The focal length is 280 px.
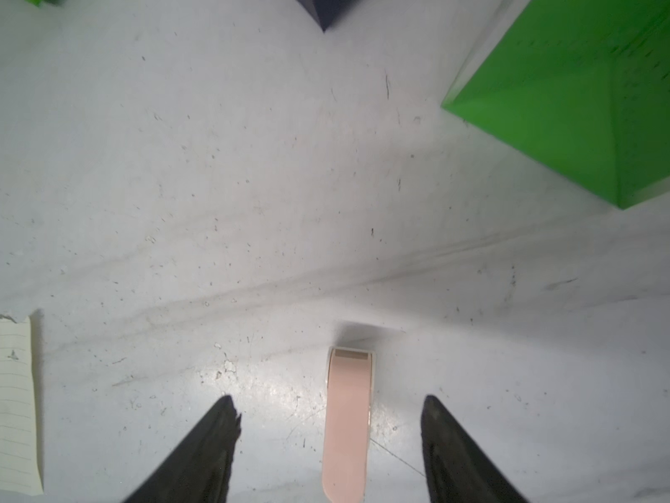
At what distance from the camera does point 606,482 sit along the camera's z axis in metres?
0.155

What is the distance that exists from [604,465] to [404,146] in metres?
0.198

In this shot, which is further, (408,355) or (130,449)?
(130,449)

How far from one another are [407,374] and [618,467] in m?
0.116

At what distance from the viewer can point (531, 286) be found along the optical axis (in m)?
0.163

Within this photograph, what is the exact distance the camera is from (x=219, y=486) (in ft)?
0.262

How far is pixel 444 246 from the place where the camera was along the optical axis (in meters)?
0.171

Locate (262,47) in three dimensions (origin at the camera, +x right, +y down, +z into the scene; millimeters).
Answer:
(-50, -132, 194)

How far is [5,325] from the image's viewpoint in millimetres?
223

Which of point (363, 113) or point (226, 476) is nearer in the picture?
point (226, 476)

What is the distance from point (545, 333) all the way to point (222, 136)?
23.4cm

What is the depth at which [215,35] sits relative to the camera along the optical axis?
0.656ft

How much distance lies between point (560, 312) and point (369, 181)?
0.129m

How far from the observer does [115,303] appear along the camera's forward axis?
0.208 meters

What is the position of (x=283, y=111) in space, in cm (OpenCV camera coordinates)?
(-3.5, -8.8, 19.0)

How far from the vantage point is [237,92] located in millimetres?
196

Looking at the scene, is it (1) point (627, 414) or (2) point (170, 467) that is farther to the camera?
(1) point (627, 414)
